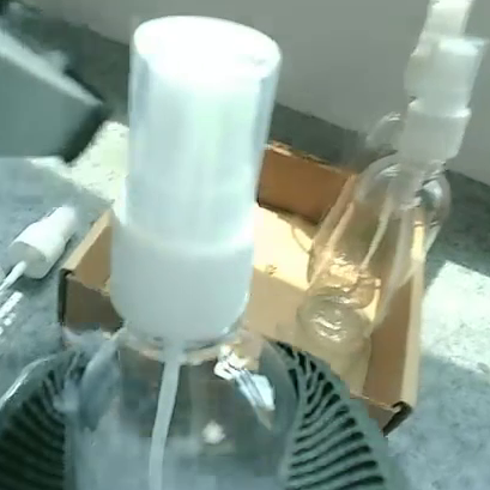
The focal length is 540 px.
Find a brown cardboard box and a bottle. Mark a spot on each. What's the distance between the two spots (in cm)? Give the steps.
Brown cardboard box: pixel (298, 185), depth ≈ 33.6 cm
Bottle: pixel (366, 264), depth ≈ 25.2 cm
Gap across the image ≈ 5.0 cm
Depth gap = 33.6 - 25.2 = 8.4 cm
Straight-line distance = √(gap across the image² + depth gap²) = √(5.0² + 8.4²) = 9.8 cm
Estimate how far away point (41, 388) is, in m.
0.095
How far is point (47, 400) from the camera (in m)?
0.095
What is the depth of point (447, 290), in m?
0.324
